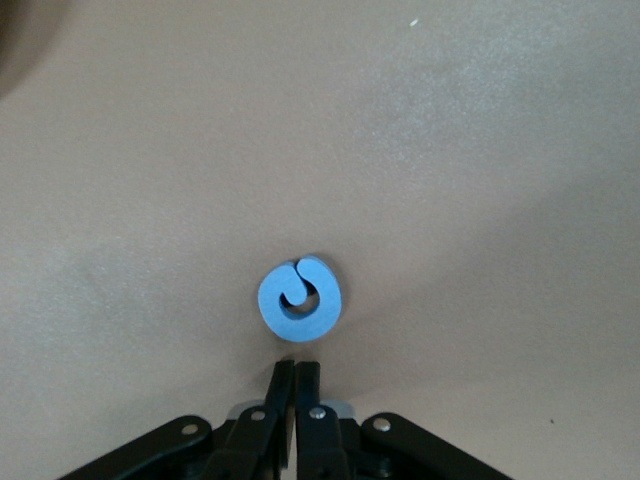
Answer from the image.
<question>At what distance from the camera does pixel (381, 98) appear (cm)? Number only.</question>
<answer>14.8</answer>
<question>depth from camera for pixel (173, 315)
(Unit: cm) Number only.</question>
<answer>15.7</answer>
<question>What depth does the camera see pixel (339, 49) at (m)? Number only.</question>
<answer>0.146</answer>
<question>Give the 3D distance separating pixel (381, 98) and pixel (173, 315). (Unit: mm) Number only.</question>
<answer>119</answer>
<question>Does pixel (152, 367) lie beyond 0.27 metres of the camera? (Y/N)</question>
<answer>N</answer>
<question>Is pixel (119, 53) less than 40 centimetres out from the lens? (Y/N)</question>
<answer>Y</answer>
